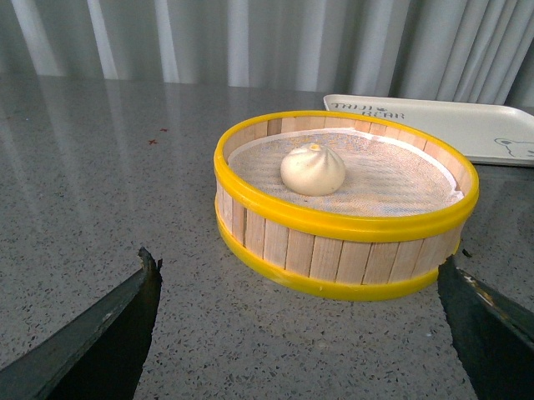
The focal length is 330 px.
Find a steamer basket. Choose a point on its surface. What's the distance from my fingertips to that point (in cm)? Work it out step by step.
Where the fingertips would meet: pixel (295, 275), depth ~ 10.2 cm
Steamer basket: pixel (319, 253), depth ~ 21.5 cm
Forward = object depth - fingertip depth = 21.5 - 10.2 = 11.3 cm
Right of the fingertips ~ 2.5 cm
Down from the fingertips ~ 1.0 cm
Straight-line distance = sqrt(forward**2 + right**2 + down**2) = sqrt(11.3**2 + 2.5**2 + 1.0**2) = 11.6 cm
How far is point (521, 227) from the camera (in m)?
0.324
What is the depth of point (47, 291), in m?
0.227
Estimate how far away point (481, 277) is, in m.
0.261
